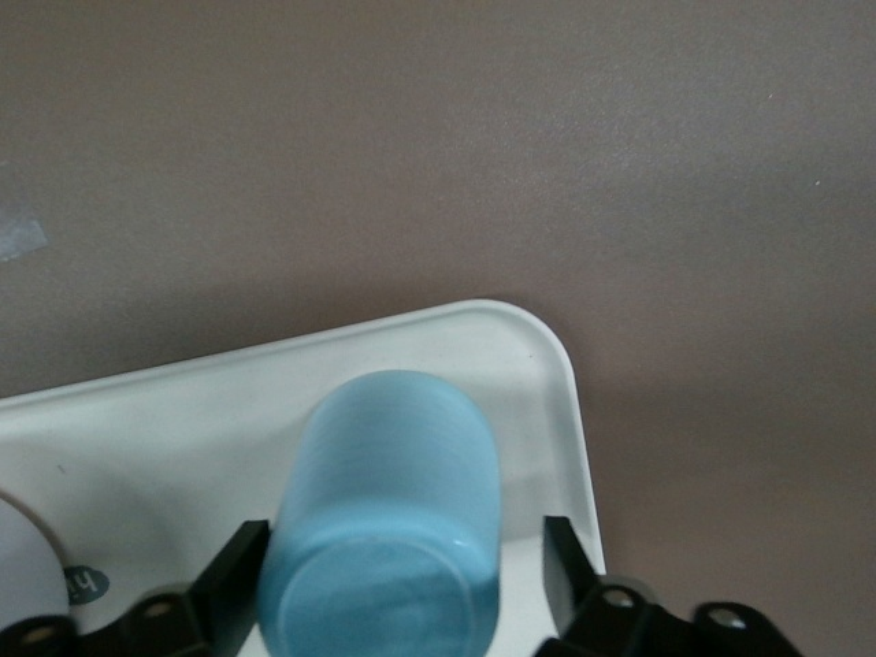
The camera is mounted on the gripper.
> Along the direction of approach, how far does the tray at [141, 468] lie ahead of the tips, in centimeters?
3.1 cm
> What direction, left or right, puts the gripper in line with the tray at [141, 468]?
Left
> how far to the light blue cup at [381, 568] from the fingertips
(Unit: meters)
0.050 m
